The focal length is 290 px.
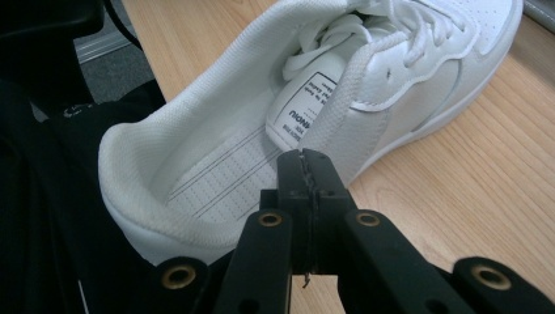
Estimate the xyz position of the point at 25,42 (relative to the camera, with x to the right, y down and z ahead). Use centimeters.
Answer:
(-26.7, -12.1, 30.0)

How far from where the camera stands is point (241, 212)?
0.181m

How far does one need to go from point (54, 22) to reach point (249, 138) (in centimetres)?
27.1

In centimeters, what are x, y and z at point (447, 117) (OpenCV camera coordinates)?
(10.9, -2.5, 18.1)

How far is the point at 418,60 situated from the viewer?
0.488 feet

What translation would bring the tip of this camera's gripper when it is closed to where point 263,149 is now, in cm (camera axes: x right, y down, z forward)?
(-1.8, -1.1, 8.2)

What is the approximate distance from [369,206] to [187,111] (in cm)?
12.8

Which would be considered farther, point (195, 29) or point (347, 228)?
point (195, 29)

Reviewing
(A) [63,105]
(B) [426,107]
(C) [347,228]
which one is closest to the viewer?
(C) [347,228]

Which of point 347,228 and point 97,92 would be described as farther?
point 97,92

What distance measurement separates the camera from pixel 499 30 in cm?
16.4

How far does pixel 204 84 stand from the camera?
17.3 cm

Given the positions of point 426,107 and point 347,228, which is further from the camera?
point 426,107

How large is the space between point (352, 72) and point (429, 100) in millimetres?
62

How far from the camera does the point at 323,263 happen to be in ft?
0.254

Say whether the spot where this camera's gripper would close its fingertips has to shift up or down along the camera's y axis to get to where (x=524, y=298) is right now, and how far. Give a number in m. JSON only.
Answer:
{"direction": "down", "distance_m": 0.019}

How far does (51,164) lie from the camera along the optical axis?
245mm

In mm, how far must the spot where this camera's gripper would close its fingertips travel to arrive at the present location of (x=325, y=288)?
88

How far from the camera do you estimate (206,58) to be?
9.52 inches

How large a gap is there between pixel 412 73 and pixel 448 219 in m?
0.093

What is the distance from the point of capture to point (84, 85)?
41.2 centimetres

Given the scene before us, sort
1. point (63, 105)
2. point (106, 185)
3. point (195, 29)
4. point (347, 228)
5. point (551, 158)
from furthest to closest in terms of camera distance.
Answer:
point (63, 105)
point (195, 29)
point (551, 158)
point (106, 185)
point (347, 228)

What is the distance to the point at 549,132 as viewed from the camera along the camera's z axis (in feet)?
0.638

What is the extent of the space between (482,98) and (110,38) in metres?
1.360

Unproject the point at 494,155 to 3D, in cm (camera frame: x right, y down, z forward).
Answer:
(14.6, -0.1, 19.0)

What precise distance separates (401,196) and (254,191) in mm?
94

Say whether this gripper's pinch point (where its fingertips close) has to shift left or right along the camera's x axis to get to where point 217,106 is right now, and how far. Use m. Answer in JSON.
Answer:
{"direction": "left", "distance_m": 0.047}
